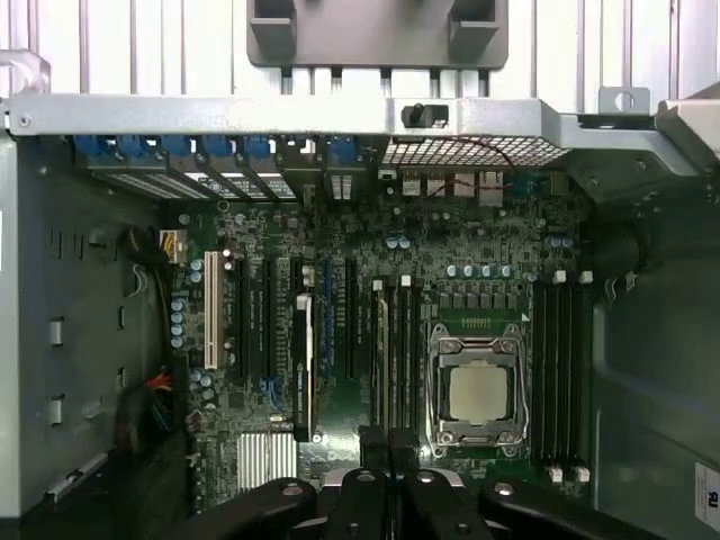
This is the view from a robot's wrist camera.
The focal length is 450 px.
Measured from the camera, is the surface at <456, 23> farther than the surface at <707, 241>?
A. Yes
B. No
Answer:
A. Yes
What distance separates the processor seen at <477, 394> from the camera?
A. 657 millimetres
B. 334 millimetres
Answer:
B. 334 millimetres
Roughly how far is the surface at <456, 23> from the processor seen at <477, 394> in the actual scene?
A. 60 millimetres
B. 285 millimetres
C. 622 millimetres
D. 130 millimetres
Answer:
B. 285 millimetres
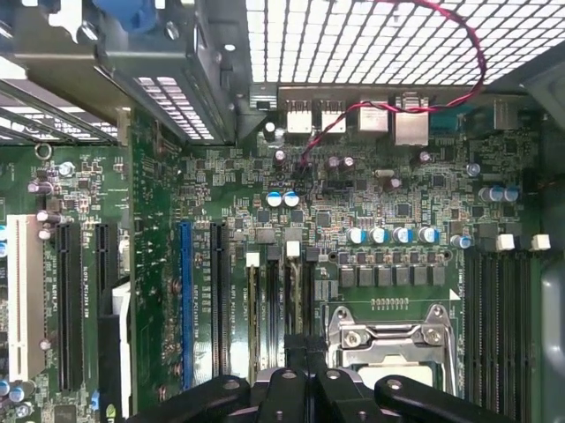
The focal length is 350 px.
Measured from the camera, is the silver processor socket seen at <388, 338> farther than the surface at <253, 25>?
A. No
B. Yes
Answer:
B. Yes
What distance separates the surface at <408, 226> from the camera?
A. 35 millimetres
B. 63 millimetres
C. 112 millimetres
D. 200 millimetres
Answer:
D. 200 millimetres
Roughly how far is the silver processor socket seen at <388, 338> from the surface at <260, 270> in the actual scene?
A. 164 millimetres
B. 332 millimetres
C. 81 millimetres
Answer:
C. 81 millimetres
